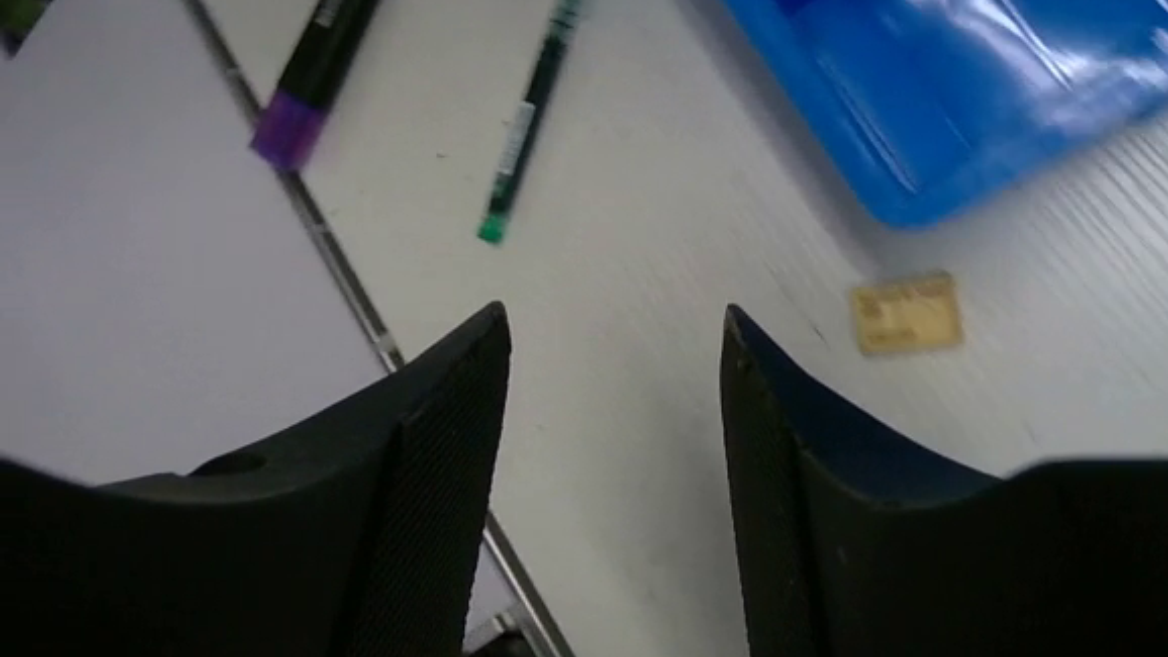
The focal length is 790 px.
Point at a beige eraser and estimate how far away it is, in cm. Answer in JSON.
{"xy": [904, 312], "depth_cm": 25.5}
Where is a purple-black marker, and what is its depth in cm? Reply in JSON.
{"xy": [324, 51], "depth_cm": 34.8}
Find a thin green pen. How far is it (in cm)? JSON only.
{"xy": [540, 75], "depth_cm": 31.4}
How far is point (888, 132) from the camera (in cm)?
26.5
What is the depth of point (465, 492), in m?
0.11
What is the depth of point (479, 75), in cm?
33.2
